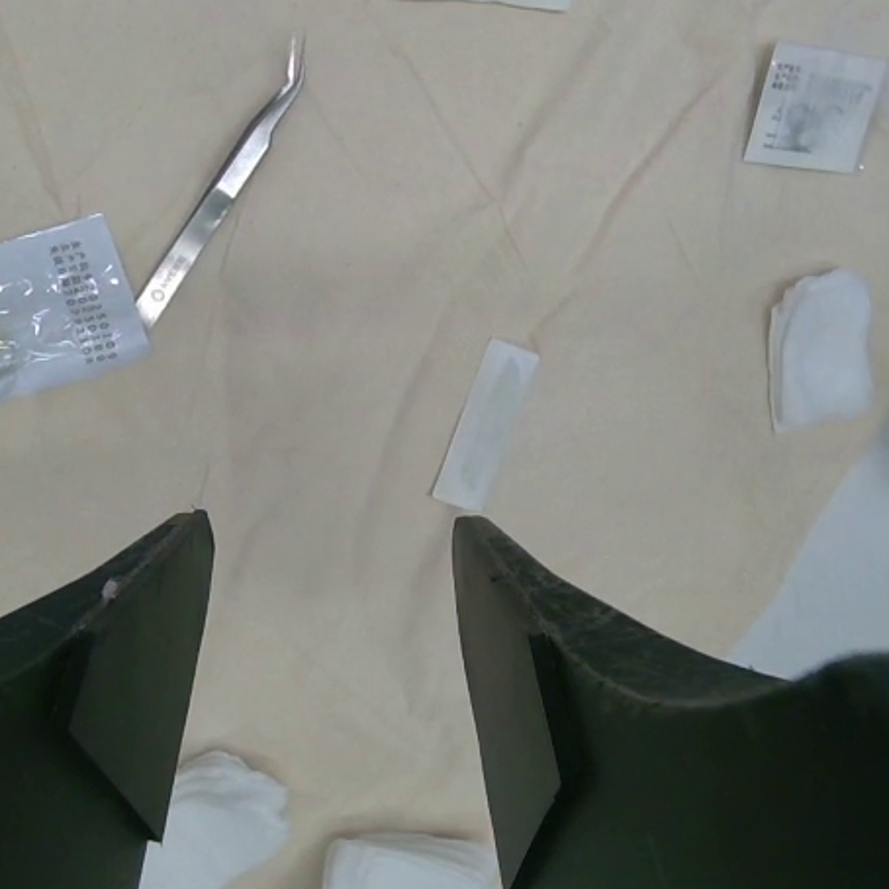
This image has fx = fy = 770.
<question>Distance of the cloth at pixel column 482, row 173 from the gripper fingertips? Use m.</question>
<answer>about 0.199 m</answer>
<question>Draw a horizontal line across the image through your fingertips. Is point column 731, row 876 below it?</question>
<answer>yes</answer>
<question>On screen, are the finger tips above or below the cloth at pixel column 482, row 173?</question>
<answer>below</answer>
